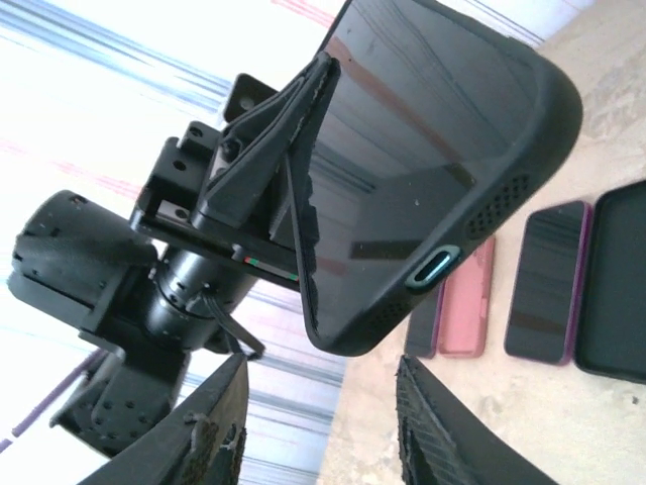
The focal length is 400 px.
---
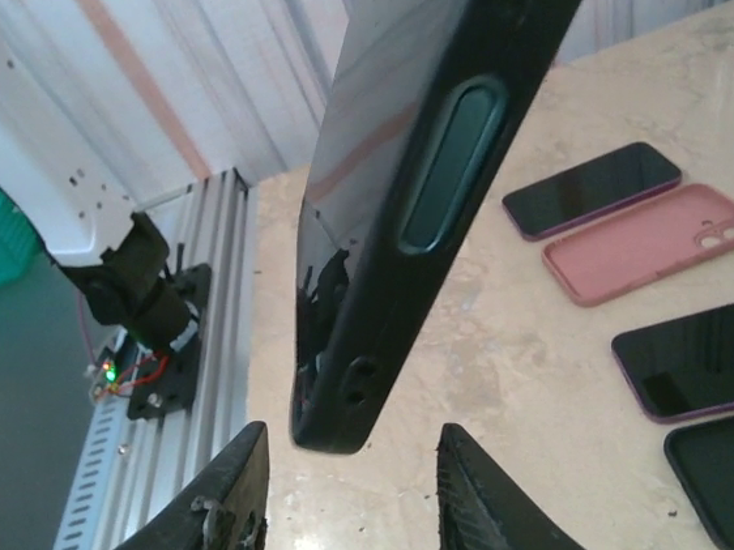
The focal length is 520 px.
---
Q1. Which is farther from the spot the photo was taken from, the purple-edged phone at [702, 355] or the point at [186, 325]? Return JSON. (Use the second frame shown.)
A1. {"estimate": "point at [186, 325]"}

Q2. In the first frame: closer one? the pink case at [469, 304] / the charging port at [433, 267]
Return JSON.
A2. {"estimate": "charging port"}

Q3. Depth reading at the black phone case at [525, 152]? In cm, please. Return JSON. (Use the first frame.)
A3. {"estimate_cm": 6.1}

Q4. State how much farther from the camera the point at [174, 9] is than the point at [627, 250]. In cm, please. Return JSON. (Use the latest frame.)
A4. {"estimate_cm": 19.5}

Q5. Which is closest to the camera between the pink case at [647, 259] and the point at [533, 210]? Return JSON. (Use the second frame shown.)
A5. {"estimate": "pink case at [647, 259]"}

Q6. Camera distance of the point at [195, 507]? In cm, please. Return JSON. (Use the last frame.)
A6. {"estimate_cm": 6.8}

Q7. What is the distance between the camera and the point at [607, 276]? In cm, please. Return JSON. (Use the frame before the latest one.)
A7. {"estimate_cm": 30.9}

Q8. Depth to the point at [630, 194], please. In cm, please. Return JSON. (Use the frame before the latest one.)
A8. {"estimate_cm": 31.5}

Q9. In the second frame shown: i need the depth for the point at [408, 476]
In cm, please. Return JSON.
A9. {"estimate_cm": 36.5}

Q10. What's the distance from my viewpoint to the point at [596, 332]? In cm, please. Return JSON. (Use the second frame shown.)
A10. {"estimate_cm": 39.2}

